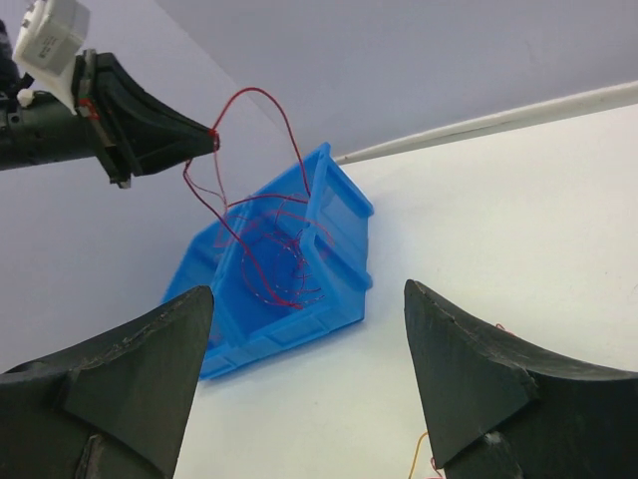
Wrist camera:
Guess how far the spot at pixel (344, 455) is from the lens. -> 0.334 meters.
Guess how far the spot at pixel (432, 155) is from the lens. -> 0.550 meters.
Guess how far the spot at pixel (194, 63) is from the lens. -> 0.744 meters.
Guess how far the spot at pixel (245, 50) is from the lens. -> 0.678 meters.
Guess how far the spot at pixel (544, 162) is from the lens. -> 0.396 meters.
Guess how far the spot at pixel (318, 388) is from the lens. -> 0.408 meters.
